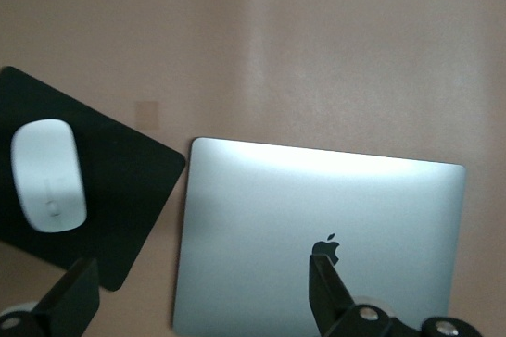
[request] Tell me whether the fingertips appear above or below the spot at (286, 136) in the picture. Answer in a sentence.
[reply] The fingertips appear below the spot at (286, 136) in the picture.
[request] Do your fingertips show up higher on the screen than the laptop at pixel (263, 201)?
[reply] No.
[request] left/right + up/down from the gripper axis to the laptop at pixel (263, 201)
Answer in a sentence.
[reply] To line the gripper up with the laptop at pixel (263, 201) in its own frame, it should move 47mm right and 32mm down.
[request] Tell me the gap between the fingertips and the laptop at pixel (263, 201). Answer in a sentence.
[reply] Distance from the claw tips to the laptop at pixel (263, 201) is estimated at 216mm.
